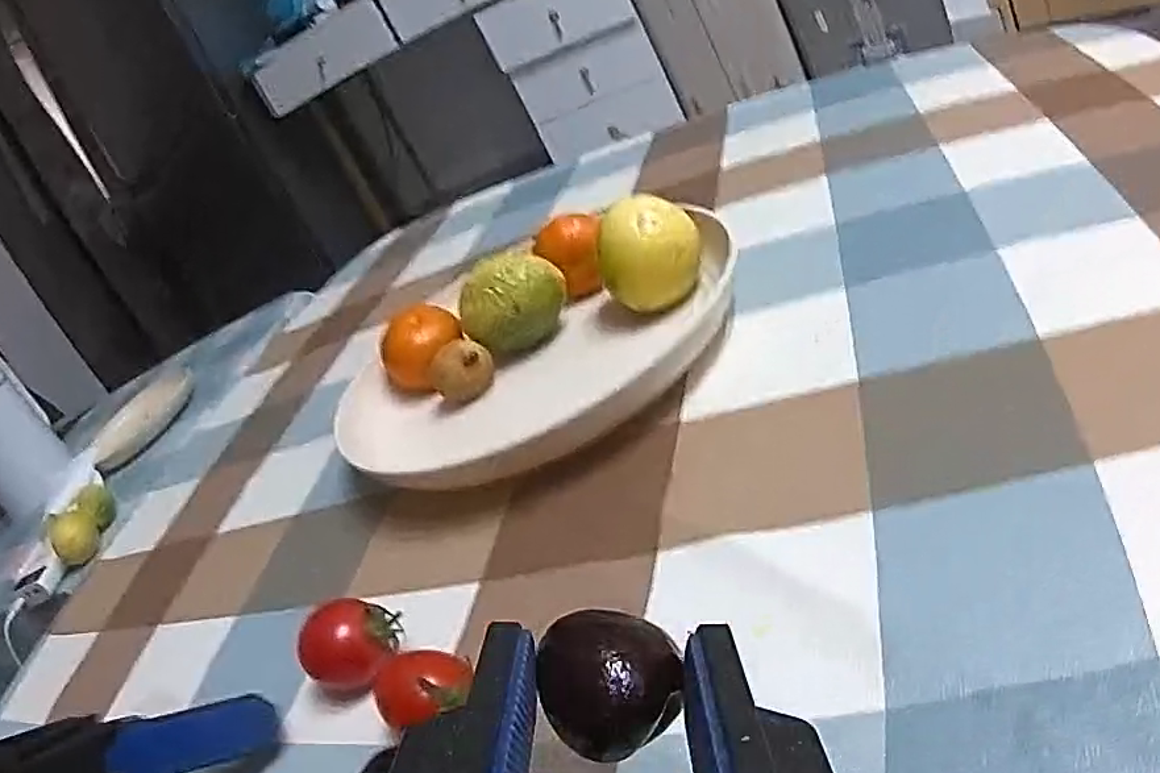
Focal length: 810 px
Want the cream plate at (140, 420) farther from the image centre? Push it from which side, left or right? right
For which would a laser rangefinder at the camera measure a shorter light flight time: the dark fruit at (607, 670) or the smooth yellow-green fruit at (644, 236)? the dark fruit
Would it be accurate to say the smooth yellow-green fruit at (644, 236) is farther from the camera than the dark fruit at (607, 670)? yes
